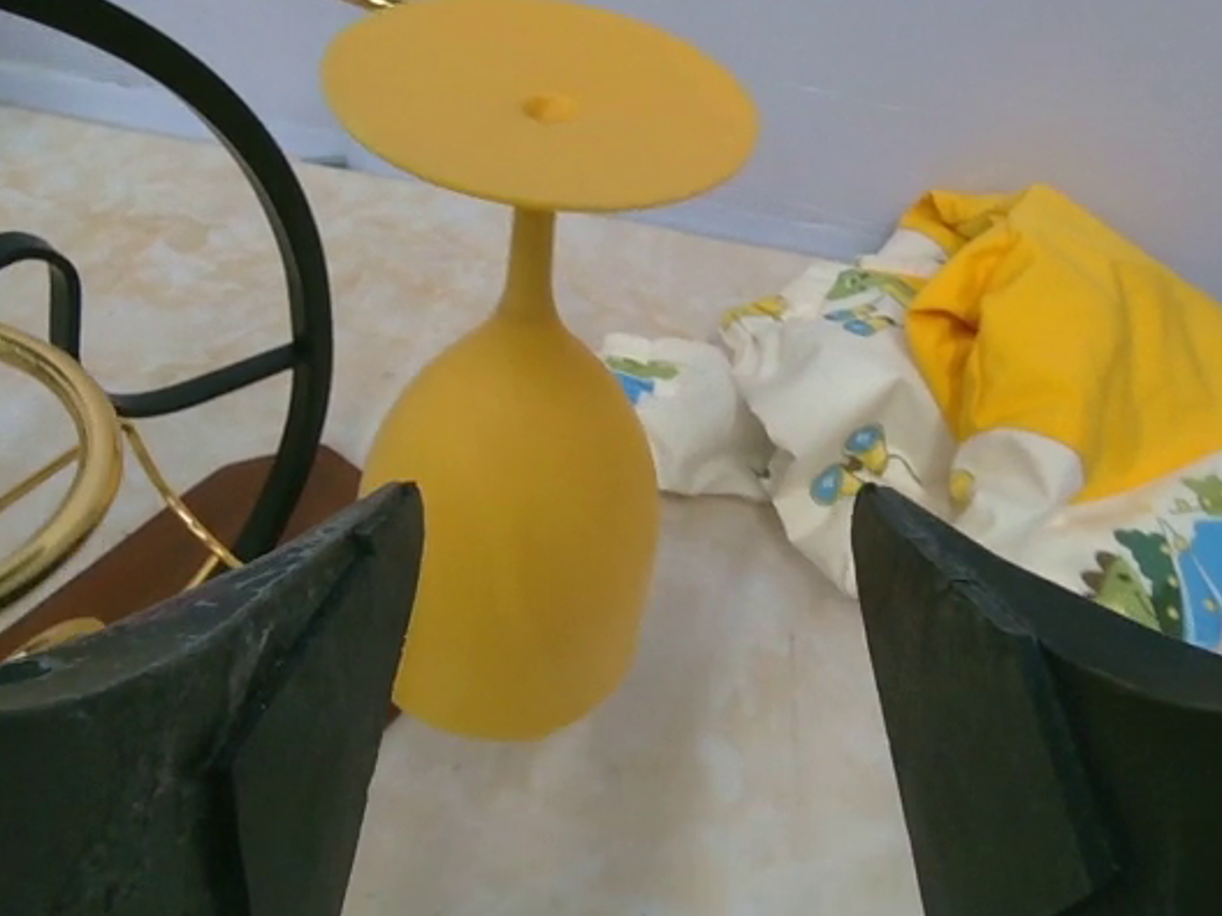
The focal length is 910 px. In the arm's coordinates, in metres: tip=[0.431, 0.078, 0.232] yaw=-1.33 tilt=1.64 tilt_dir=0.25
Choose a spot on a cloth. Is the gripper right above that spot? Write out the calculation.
Cloth: at (1009, 369)
Spot straight below the gripper: (611, 889)
Offset right in the image ≈ 0.142 m
Offset up in the image ≈ 0.150 m
Image right, in the arm's axes = (cos(yaw), sin(yaw)) = (cos(-1.33), sin(-1.33)) = (0.238, -0.971)
Image up, in the arm's axes = (-sin(yaw), cos(yaw)) = (0.971, 0.238)
Move = offset right × image right + offset up × image up = 0.142 × (0.238, -0.971) + 0.150 × (0.971, 0.238) = (0.179, -0.102) m
Target = tip + move = (0.431, 0.078) + (0.179, -0.102) = (0.610, -0.024) m
Length of the move = √(0.179² + (-0.102)²) = 0.206 m
Lined up (within 0.02 m)? 0.206 ≥ 0.02, so no
